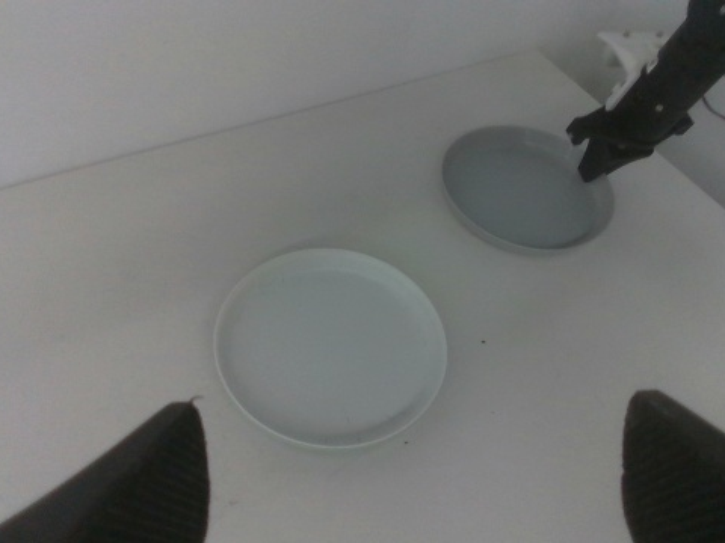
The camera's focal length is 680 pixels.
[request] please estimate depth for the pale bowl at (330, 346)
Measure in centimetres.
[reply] Measured from the camera, the pale bowl at (330, 346) is 58 cm away.
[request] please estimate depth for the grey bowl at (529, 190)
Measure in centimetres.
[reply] Measured from the camera, the grey bowl at (529, 190) is 75 cm away.
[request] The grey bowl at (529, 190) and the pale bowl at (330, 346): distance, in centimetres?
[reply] The straight-line distance between the grey bowl at (529, 190) and the pale bowl at (330, 346) is 31 cm.
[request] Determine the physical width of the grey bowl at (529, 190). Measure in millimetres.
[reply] The grey bowl at (529, 190) is approximately 191 mm in width.
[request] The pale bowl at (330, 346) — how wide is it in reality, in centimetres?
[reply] The physical width of the pale bowl at (330, 346) comes out to 19 cm.
